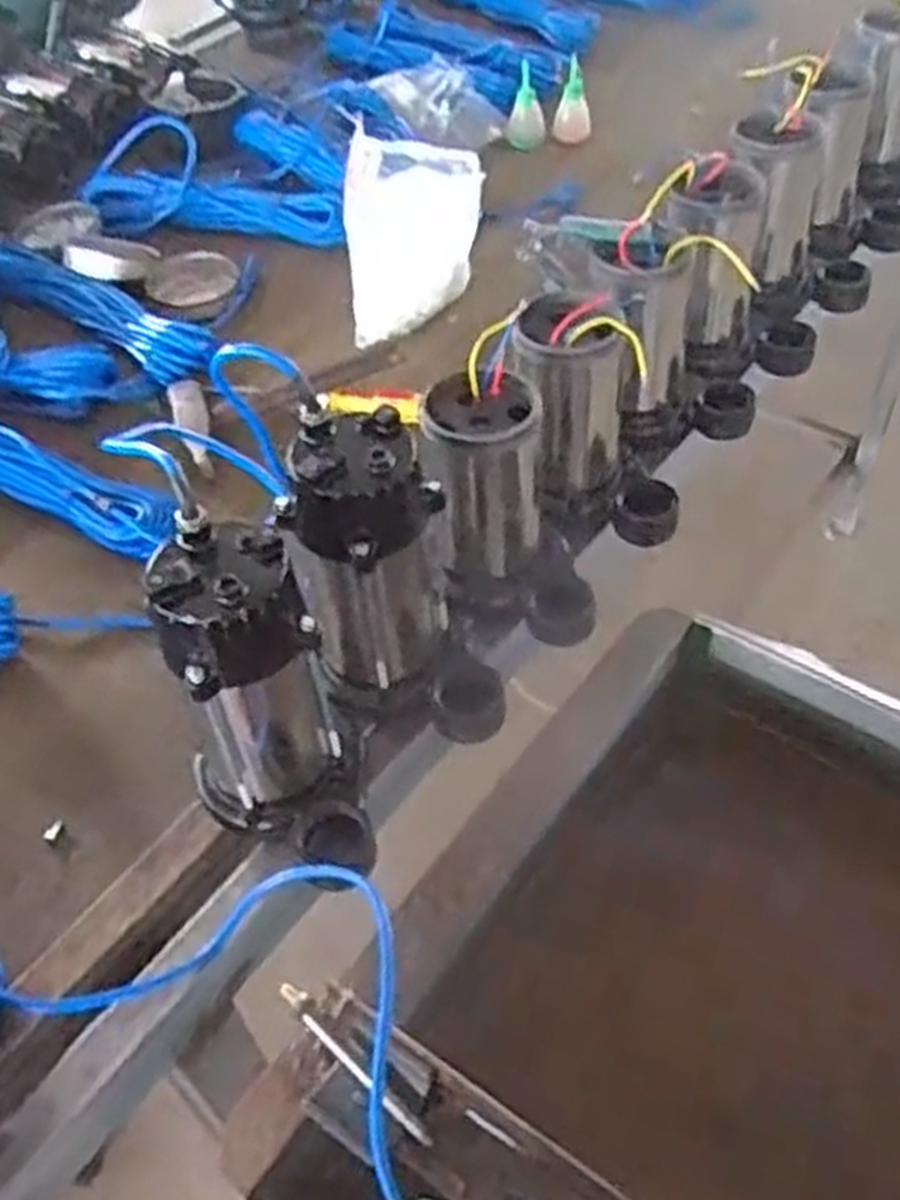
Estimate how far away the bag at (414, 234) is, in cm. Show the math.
Edge pixels: (405, 140), (376, 345)
Physical span ≈ 21.7 cm
Apparent span = √((405 − 376)² + (345 − 140)²) = 207 px
Focal length ≈ 1110 px
Depth = focal length × physical span / apparent span = 1110 × 21.7 / 207 = 116.4 cm
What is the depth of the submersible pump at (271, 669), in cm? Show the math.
Edge pixels: (205, 514), (303, 861)
Physical span ≈ 23.7 cm
Apparent span = √((303 − 205)² + (861 − 514)²) = 361 px
Depth = focal length × physical span / apparent span = 1110 × 23.7 / 361 = 72.9 cm
